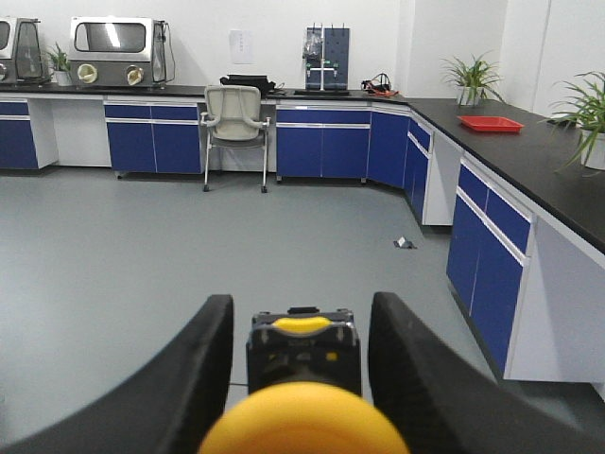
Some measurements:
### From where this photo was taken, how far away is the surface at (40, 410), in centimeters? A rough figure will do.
155

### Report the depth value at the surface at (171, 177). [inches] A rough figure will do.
167

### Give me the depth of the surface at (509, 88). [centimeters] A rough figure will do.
343

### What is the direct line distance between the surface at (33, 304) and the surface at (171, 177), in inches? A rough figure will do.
87

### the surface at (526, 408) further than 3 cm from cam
Yes

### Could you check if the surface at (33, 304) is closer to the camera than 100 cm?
No

